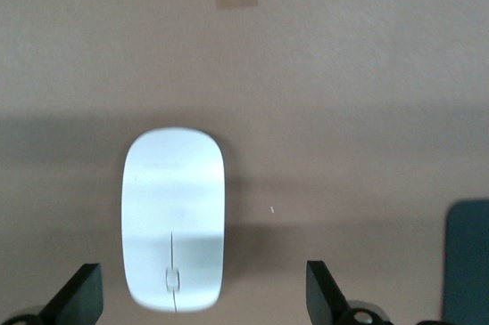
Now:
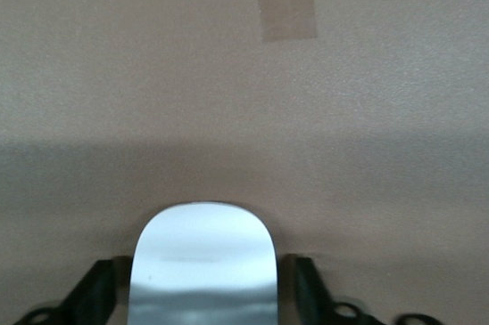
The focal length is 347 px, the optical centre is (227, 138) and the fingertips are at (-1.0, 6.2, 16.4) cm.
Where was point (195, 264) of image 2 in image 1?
[166, 171]
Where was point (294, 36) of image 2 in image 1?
[240, 4]
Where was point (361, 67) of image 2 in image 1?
[291, 28]
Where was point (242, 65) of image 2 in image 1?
[201, 27]
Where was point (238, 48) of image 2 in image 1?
[198, 14]
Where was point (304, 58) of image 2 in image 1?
[248, 21]
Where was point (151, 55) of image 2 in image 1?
[133, 20]
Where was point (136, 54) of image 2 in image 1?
[122, 21]
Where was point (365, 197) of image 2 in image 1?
[296, 139]
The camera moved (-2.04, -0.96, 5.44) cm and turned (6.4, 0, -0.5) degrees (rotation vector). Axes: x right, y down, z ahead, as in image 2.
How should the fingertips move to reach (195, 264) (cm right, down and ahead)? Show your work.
Match in image 1: (166, 171)
Lens distortion: small
Without the rotation = (166, 171) rotated by (-6.4, 0, 0.5) degrees = (164, 210)
Disparity in y = 210 - 264 = -54 px
Pixels from centre = 210 - 138 = 72 px
Depth = (focal length * move down - pixels from centre * move ahead) / disparity = (347 * (-0.96) - 72 * 5.44) / (-54) = (-333.12 - 391.68) / (-54) = -724.8 / (-54) = 13.4 cm
Right of the camera = (x - centre x) * depth / focal length = (195 - 227) * 13.4 / 347 = -1.2 cm
Down from the camera = (y - centre y) * depth / focal length = (264 - 138) * 13.4 / 347 = 4.9 cm
Offset = (right, down, depth) - fingertips = (-1.2, 4.9, 13.4) - (-1.0, 6.2, 16.4) = (-0.2, -1.3, -3.0) cm
Would the fingertips close on that exact spot? maybe
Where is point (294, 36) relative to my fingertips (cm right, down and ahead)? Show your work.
Match in image 1: (240, 4)
Lens distortion: small
Without the rotation = (240, 4) rotated by (-6.4, 0, 0.5) degrees = (241, 47)
Disparity in x = 241 - 294 = -53 px
Pixels from centre = 241 - 227 = 14 px
Depth = (focal length * move right - pixels from centre * move ahead) / disparity = (347 * (-2.04) - 14 * 5.44) / (-53) = (-707.88 - 76.16) / (-53) = -784.04 / (-53) = 14.8 cm
Right of the camera = (x - centre x) * depth / focal length = (294 - 227) * 14.8 / 347 = 2.9 cm
Down from the camera = (y - centre y) * depth / focal length = (36 - 138) * 14.8 / 347 = -4.4 cm
Offset = (right, down, depth) - fingertips = (2.9, -4.4, 14.8) - (-1.0, 6.2, 16.4) = (3.9, -10.6, -1.6) cm
Would the fingertips close on that exact spot? no
